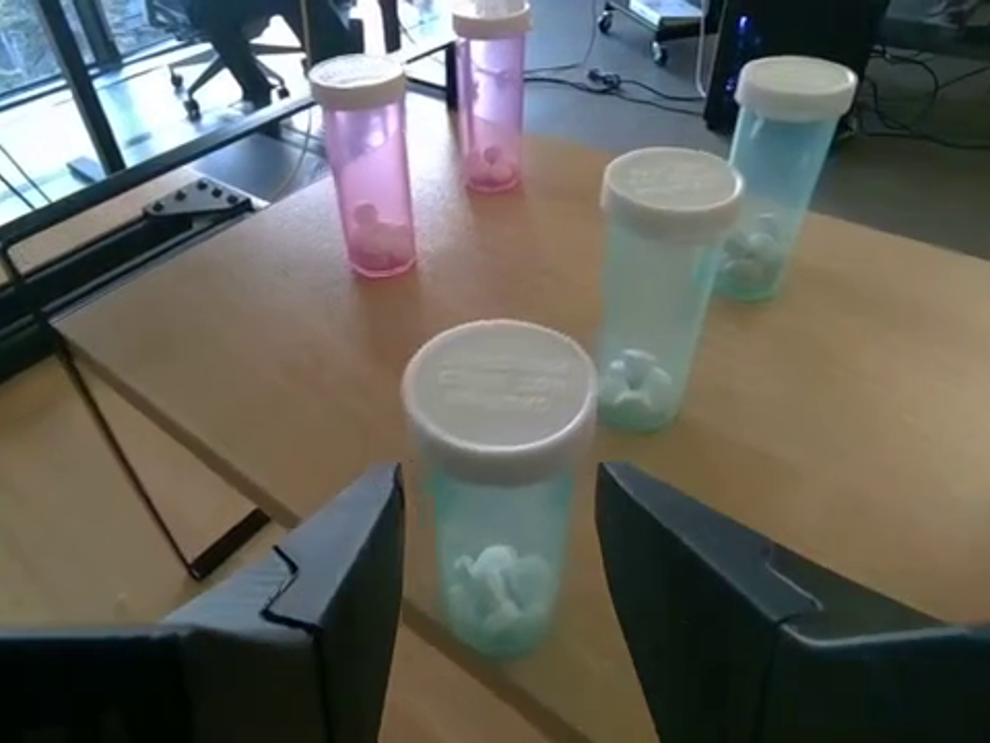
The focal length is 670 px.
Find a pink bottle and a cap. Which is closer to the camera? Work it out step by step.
Pink bottle: pixel (359, 83), depth ~ 17.5 cm
Cap: pixel (502, 372), depth ~ 9.9 cm
Compare the depths: 9.9 < 17.5
Closer to the camera: cap
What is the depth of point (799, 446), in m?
0.159
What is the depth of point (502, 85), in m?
0.227
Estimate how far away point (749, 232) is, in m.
0.187
